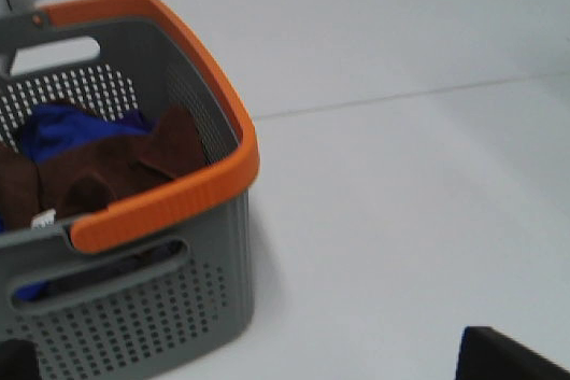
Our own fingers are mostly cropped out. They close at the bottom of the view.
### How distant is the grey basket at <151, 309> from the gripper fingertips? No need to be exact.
Around 29 cm, I'd say.

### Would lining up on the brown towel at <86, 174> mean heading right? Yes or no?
No.

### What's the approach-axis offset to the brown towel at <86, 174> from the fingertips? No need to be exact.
About 36 cm.

